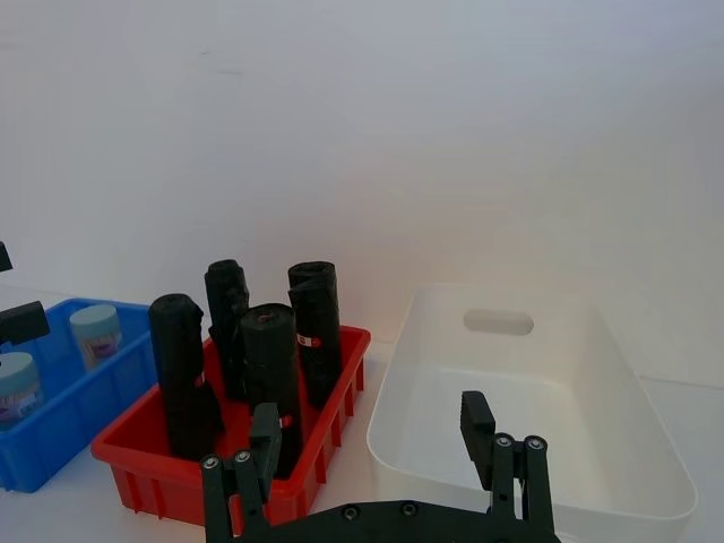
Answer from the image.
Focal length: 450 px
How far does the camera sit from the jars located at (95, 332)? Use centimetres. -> 51.5 cm
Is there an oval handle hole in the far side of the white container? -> Yes, there is.
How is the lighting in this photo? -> The lighting is soft and somewhat dim, but the objects are still easy to see.
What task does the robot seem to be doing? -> It seems to be getting ready to move items from the coloured bins into the empty white bin.
